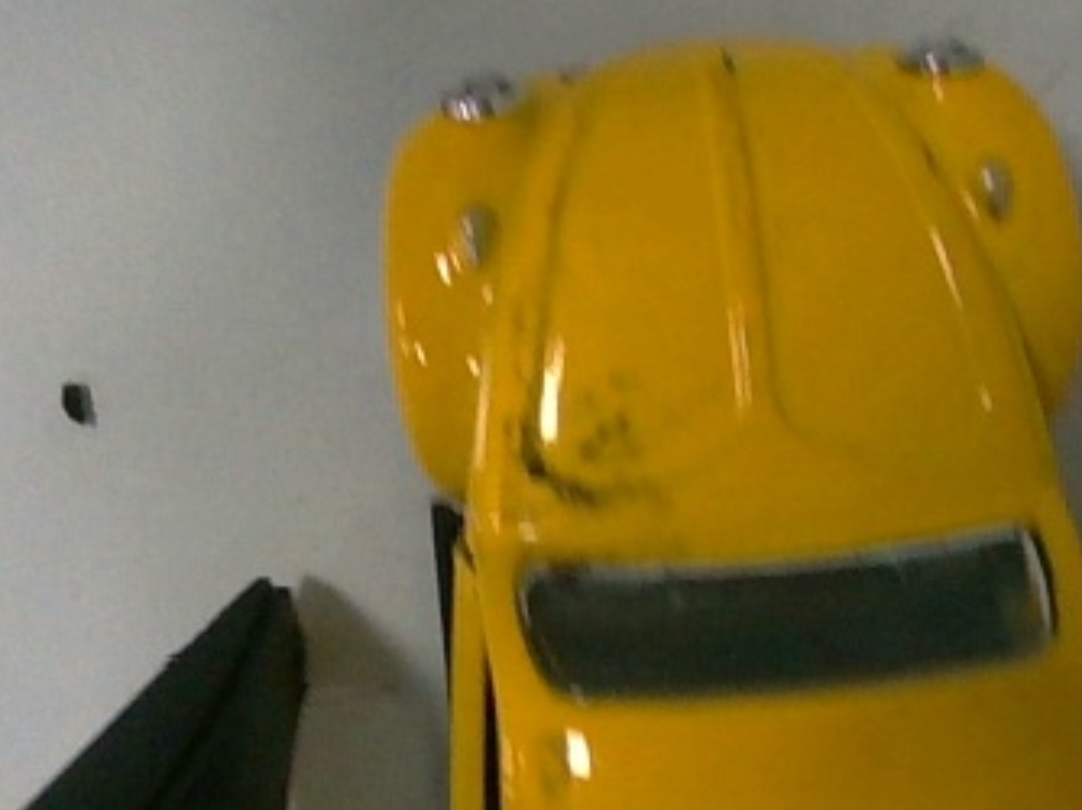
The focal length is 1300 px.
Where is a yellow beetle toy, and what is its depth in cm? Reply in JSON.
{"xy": [772, 555], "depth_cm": 7.8}
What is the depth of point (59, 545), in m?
0.103
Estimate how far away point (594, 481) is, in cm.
7.9
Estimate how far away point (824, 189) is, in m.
0.083
